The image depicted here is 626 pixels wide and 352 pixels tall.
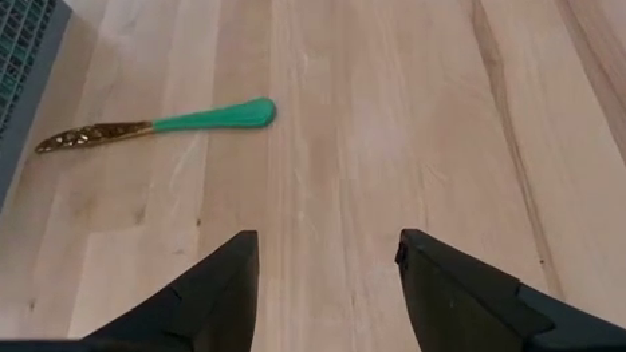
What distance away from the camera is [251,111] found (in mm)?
300

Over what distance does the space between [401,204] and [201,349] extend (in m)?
0.19

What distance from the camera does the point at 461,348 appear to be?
0.255 feet

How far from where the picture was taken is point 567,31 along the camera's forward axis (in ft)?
0.85

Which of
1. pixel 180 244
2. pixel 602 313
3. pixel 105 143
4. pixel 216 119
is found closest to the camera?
pixel 602 313

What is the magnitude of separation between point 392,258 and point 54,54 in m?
0.40

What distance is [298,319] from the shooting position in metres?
0.23

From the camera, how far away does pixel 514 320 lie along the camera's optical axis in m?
0.06

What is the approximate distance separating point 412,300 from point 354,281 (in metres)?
0.13

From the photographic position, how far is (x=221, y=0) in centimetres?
38.2

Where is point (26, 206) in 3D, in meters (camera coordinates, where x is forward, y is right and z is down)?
(0.342, -0.236, 0.025)

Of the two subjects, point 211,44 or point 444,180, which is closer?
point 444,180

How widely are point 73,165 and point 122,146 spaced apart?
50mm

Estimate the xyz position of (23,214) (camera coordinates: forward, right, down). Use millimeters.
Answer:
(339, -236, 32)

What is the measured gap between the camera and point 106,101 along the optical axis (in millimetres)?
370

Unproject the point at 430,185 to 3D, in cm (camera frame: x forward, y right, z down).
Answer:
(24.1, 6.4, 0.5)

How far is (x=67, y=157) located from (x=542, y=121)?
1.143 feet

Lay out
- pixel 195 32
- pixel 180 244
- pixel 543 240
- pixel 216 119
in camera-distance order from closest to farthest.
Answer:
pixel 543 240 → pixel 180 244 → pixel 216 119 → pixel 195 32

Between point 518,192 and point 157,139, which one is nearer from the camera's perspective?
point 518,192

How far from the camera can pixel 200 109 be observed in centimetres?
32.7

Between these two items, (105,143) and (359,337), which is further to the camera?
(105,143)

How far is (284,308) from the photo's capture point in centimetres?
23.5

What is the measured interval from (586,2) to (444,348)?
10.33 inches
